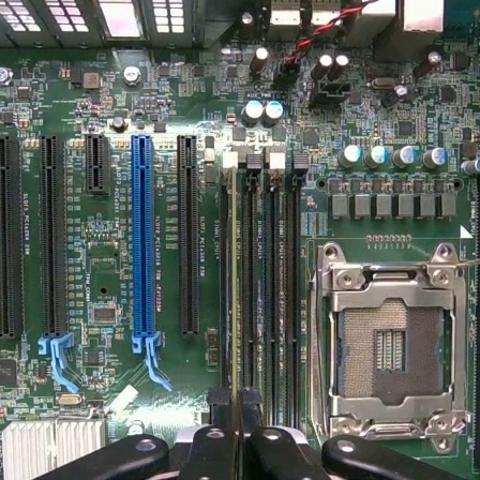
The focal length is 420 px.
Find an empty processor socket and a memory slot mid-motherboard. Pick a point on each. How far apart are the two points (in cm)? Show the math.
Empty processor socket: pixel (392, 347), depth ≈ 20.0 cm
Memory slot mid-motherboard: pixel (108, 230), depth ≈ 19.6 cm
Gap across the image ≈ 14.5 cm
Depth gap = 20.0 − 19.6 = 0.4 cm
Distance = √(gap across the image² + depth gap²) = √(14.5² + 0.4²) = 14.5 cm
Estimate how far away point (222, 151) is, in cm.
19.6
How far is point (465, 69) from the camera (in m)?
0.20
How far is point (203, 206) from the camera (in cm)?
19.7
